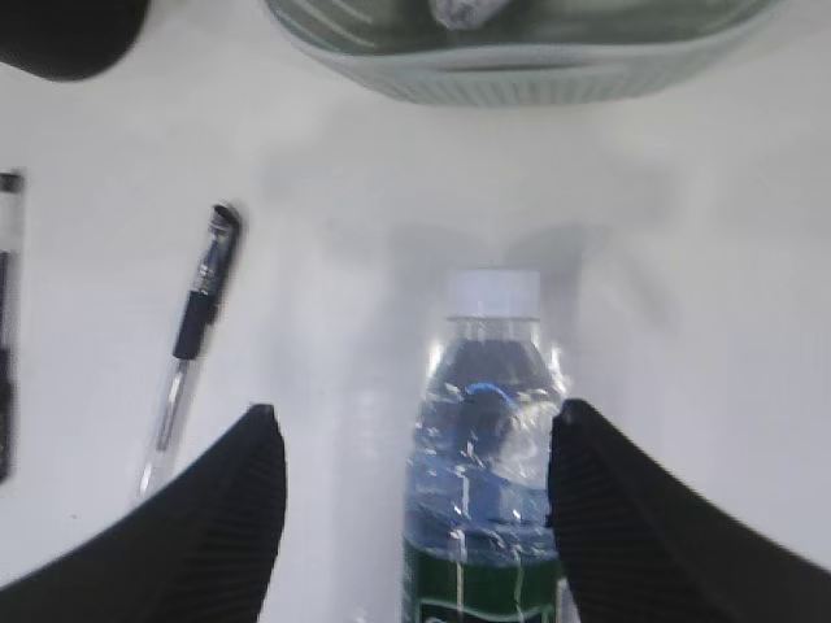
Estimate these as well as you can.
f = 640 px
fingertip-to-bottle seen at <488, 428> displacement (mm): 26 to the right; 55 down; 70 forward
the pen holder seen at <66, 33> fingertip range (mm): 241
